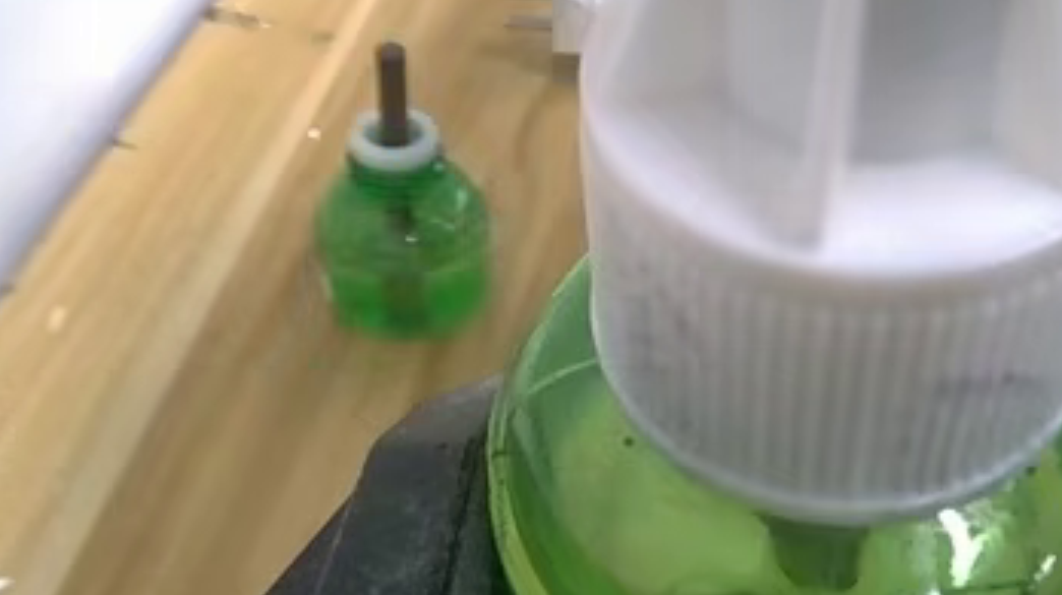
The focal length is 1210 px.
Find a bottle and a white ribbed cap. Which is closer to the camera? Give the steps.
Bottle: at (404, 221), depth: about 29.2 cm
White ribbed cap: at (871, 160), depth: about 5.6 cm
Depths: 5.6 < 29.2
Closer to the camera: white ribbed cap
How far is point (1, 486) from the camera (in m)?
0.274
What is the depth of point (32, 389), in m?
0.293
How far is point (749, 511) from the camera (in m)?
0.063
